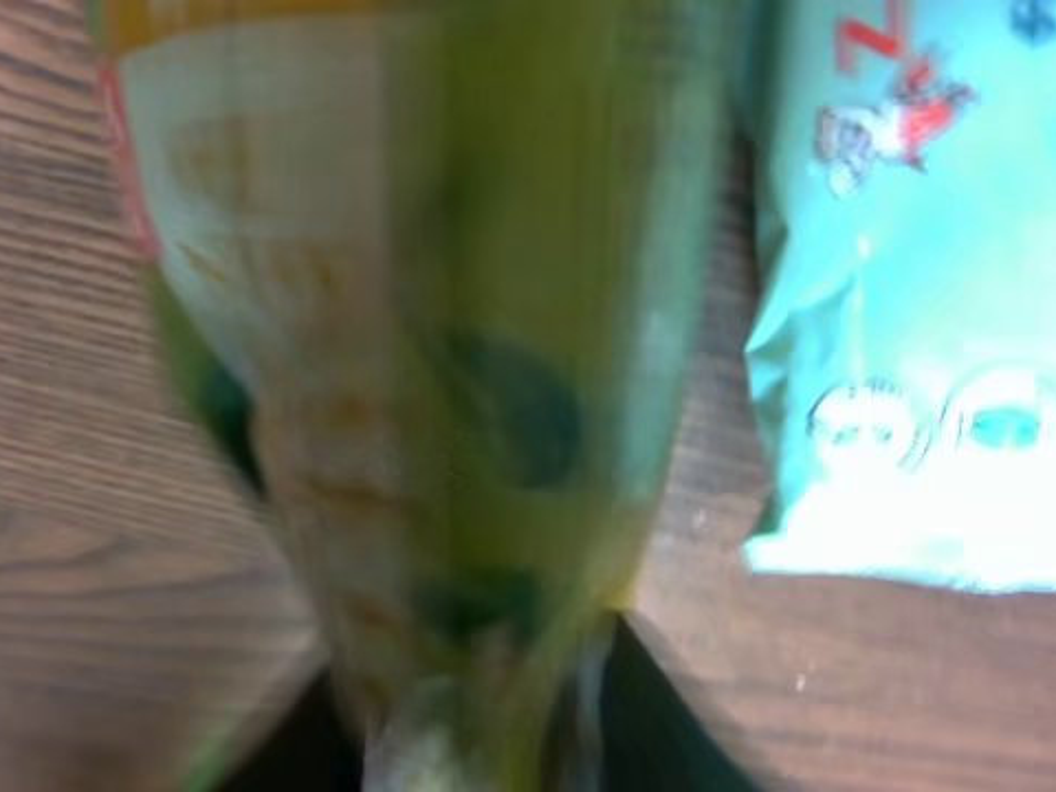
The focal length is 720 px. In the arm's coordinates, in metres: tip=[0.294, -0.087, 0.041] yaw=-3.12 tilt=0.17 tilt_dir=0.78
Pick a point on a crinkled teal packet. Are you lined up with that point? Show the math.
Crinkled teal packet: at (962, 350)
Spot straight below the gripper: (502, 439)
Gap right in the picture: about 0.057 m
Gap up in the picture: about 0.040 m
Picture right, in the arm's axes = (cos(yaw), sin(yaw)) = (cos(-3.12), sin(-3.12)) = (-1.000, -0.022)
Picture up, in the arm's axes = (-sin(yaw), cos(yaw)) = (0.022, -1.000)
Move = gap right * picture right + gap up * picture up = 0.057 * (-1.000, -0.022) + 0.040 * (0.022, -1.000) = (-0.056, -0.041) m
Goal = tip + move = (0.294, -0.087) + (-0.056, -0.041) = (0.238, -0.128) m
Distance to move = sqrt((-0.056)^2 + (-0.041)^2) = 0.069 m
Lined up (within 0.02 m)? 0.069 >= 0.02, so no
